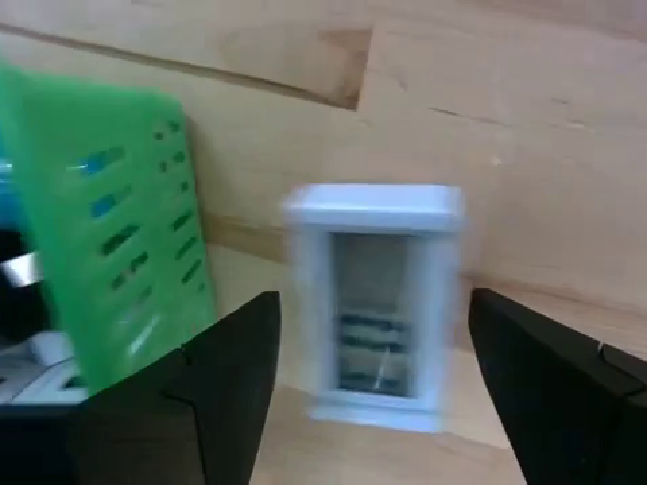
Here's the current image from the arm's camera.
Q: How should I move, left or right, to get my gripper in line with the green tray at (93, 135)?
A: left
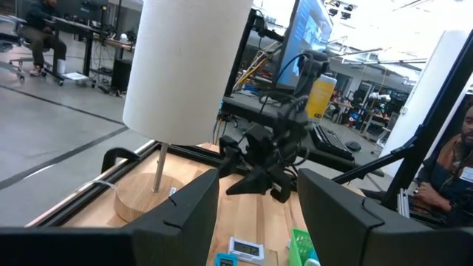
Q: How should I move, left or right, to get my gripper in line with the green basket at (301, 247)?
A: right
